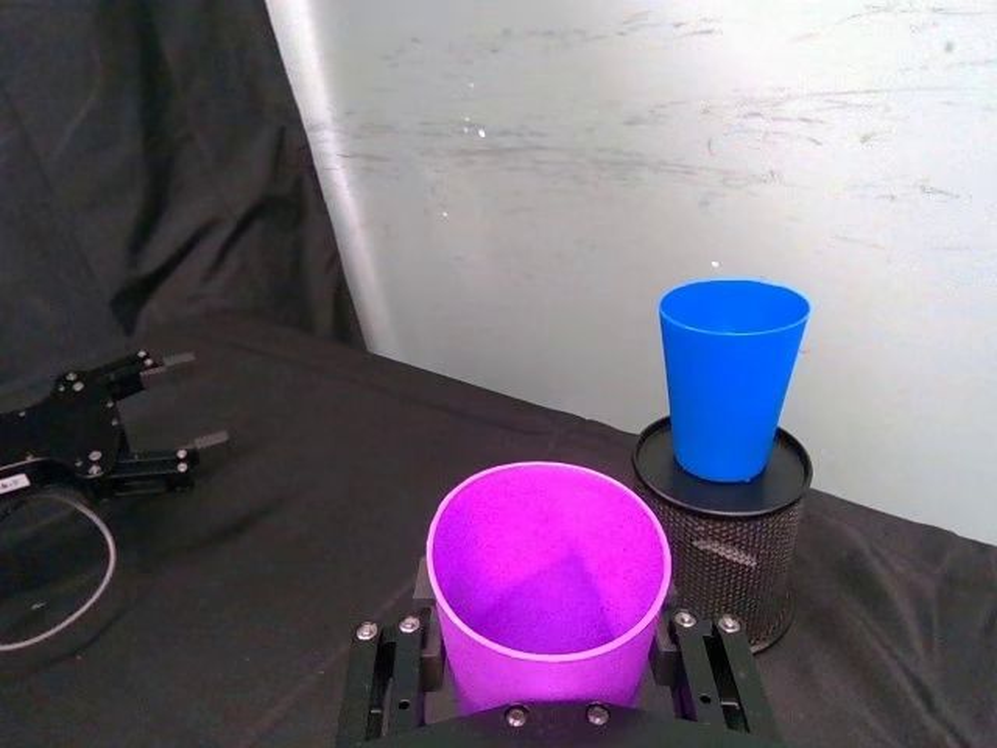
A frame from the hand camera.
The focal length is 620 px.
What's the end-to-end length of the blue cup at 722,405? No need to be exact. I'd guess 10 cm.
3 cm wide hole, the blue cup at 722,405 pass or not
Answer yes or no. No.
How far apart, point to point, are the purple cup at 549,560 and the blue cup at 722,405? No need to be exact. 14 cm or so.
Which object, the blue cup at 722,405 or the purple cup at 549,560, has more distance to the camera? The blue cup is more distant.
